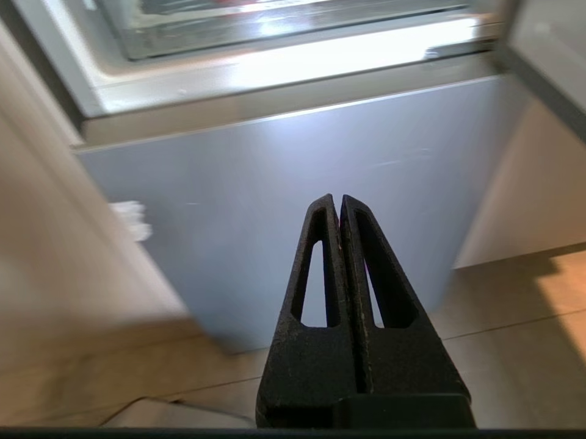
[request] need distance pixel <79, 330> to pixel <505, 233>
a: 3180 millimeters
b: 5382 millimeters
c: 1110 millimeters
d: 1879 millimeters
[reply] c: 1110 millimeters
[request] need distance pixel <520, 207> to pixel <320, 74>
a: 1032 millimeters
b: 609 millimeters
[reply] b: 609 millimeters
[request] need distance pixel <500, 161> to pixel <464, 353>
a: 1237 millimeters
b: 630 millimeters
[reply] b: 630 millimeters
[request] Pixel <320, 74> vs pixel <520, 207>: is the first one nearer the camera?
a: No
b: Yes
[reply] b: Yes
[request] Estimate depth: pixel <500, 161>.
a: 321 millimeters
b: 2464 millimeters
c: 633 millimeters
d: 1249 millimeters
[reply] c: 633 millimeters
[request] Can you tell how far pixel <464, 353> is from the camera?
a: 1047 millimeters
b: 682 millimeters
[reply] a: 1047 millimeters
[request] Compute the depth of pixel <505, 233> in camera coordinates.
a: 5505 millimeters
b: 1712 millimeters
c: 3070 millimeters
d: 955 millimeters
[reply] d: 955 millimeters
